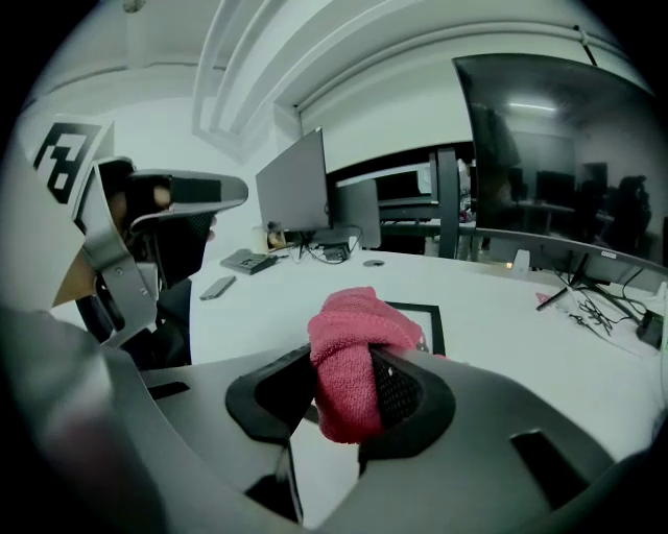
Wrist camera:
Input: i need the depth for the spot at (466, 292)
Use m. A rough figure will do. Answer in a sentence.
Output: The depth of the spot at (466, 292) is 0.25 meters.
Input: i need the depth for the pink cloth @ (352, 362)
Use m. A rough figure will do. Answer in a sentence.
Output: The depth of the pink cloth @ (352, 362) is 0.08 meters.
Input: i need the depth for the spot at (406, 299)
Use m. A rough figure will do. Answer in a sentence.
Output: The depth of the spot at (406, 299) is 0.27 meters.
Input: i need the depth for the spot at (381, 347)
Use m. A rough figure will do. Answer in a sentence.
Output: The depth of the spot at (381, 347) is 0.08 meters.
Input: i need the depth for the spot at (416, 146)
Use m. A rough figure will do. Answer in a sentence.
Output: The depth of the spot at (416, 146) is 0.55 meters.
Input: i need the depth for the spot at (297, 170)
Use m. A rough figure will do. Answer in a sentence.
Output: The depth of the spot at (297, 170) is 0.55 meters.
